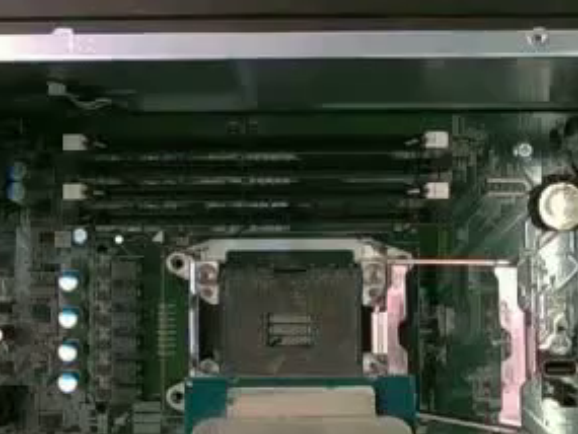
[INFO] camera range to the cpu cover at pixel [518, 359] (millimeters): 340
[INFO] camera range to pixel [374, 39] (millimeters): 193
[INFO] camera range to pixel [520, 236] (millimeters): 343
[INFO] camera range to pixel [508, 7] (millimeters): 193
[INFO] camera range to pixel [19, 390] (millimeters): 337
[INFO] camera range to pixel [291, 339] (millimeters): 337
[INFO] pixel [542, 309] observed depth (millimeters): 343
